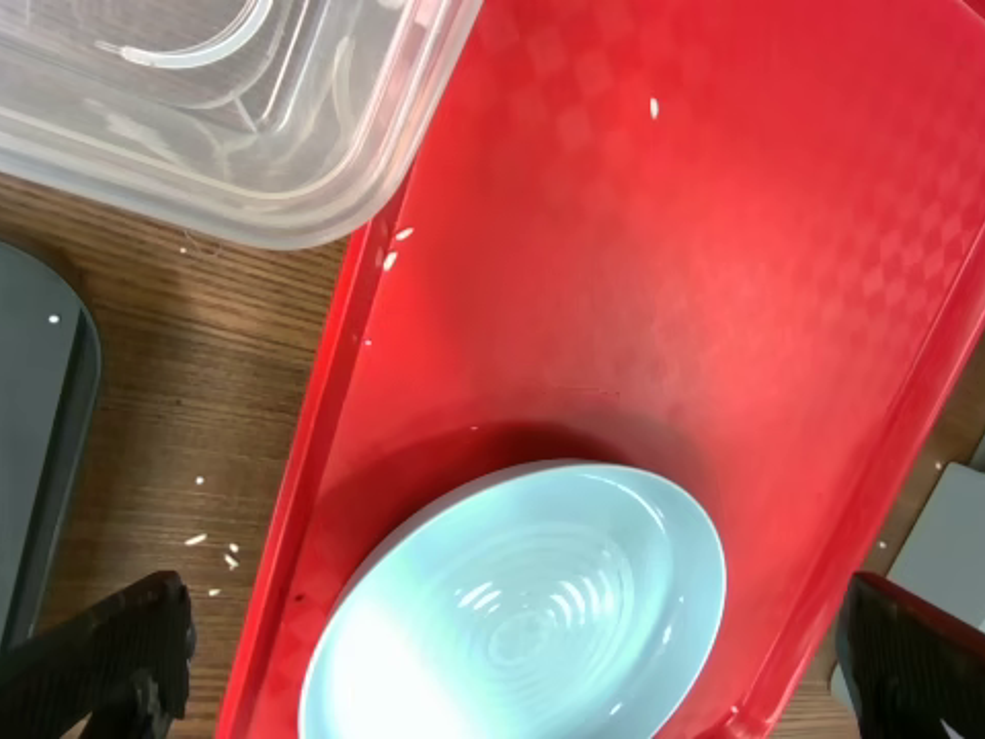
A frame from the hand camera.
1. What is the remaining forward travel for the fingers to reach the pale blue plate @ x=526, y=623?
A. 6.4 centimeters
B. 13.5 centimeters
B. 13.5 centimeters
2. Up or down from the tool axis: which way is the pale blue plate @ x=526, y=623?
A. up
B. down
B. down
